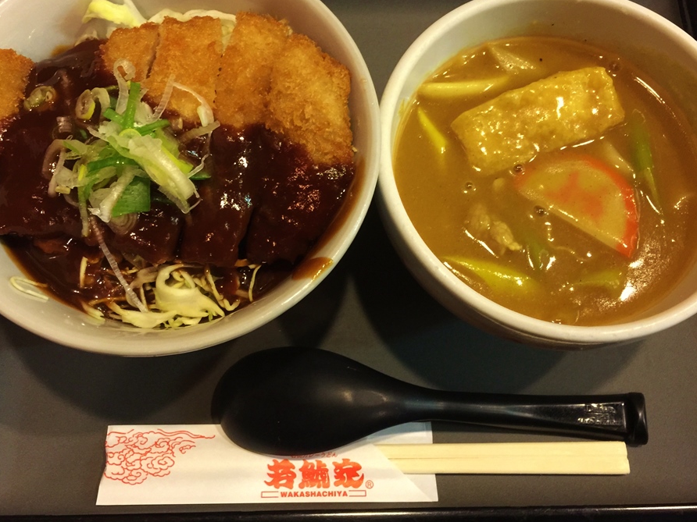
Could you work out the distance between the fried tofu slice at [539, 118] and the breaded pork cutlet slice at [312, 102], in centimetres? Around 9.0 centimetres.
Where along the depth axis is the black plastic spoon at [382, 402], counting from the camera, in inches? Looks like 10.1 inches.
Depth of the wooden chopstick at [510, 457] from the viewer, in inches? Roughly 10.4 inches from the viewpoint.
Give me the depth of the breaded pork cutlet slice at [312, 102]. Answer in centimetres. Around 24.4 centimetres.
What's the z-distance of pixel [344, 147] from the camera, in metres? Its depth is about 0.246 metres.
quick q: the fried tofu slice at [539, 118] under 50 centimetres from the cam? yes
